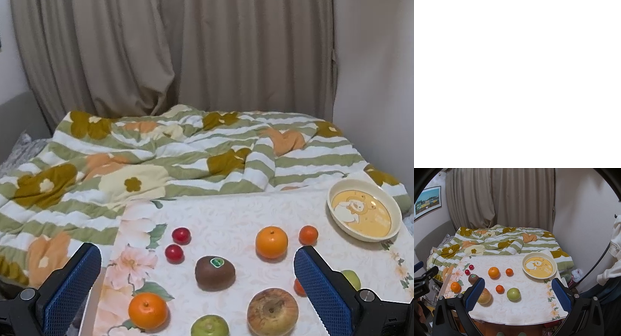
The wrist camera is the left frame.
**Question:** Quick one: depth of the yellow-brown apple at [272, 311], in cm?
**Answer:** around 24.2 cm

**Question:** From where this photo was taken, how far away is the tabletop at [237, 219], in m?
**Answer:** around 0.462 m

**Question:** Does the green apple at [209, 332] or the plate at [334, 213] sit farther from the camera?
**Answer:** the plate

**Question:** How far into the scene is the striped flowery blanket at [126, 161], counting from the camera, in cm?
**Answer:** around 97.8 cm

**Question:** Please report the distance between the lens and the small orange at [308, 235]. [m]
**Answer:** around 0.377 m

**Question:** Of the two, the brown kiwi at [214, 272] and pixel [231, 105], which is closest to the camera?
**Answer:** the brown kiwi at [214, 272]

